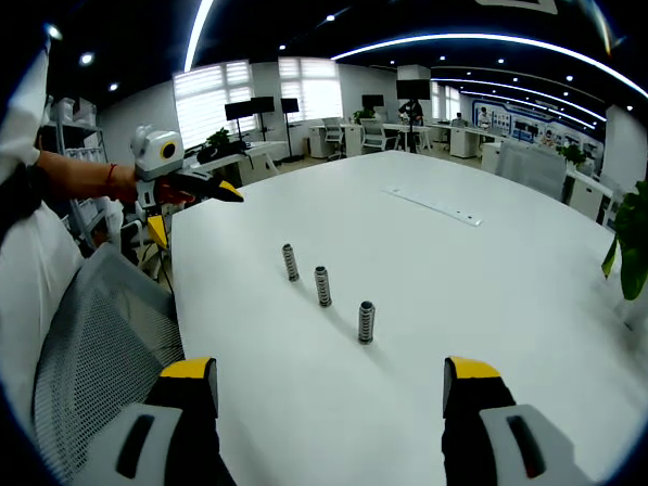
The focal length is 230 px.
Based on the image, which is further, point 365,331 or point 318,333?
point 318,333

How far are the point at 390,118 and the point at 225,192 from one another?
6.79 m

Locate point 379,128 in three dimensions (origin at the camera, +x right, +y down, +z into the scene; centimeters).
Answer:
(89.8, -191.1, 338.3)

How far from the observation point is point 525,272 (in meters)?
0.28

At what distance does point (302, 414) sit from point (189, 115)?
16.218 feet

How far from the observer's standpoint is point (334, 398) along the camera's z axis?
18.5 cm

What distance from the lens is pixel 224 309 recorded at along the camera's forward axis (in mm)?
303

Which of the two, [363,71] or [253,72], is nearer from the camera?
[253,72]

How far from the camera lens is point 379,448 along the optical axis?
5.25 inches

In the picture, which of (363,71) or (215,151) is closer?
(215,151)

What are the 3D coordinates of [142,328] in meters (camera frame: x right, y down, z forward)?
(-0.270, 0.121, 0.242)

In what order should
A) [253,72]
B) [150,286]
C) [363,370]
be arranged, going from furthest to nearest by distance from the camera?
[253,72] > [150,286] > [363,370]

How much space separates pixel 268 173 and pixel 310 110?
278.8 centimetres

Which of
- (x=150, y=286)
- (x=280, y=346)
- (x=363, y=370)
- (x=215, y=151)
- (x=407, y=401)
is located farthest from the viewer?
(x=215, y=151)

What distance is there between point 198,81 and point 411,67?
16.775 feet

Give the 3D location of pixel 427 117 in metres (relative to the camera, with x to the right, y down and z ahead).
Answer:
(2.792, -3.503, 5.166)

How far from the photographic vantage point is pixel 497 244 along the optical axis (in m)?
0.36

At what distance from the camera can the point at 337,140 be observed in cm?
423.9

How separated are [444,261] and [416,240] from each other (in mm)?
78

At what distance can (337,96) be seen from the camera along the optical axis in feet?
16.12

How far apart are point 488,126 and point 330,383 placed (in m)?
8.04

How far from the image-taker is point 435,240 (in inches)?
15.77

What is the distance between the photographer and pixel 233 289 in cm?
34.2
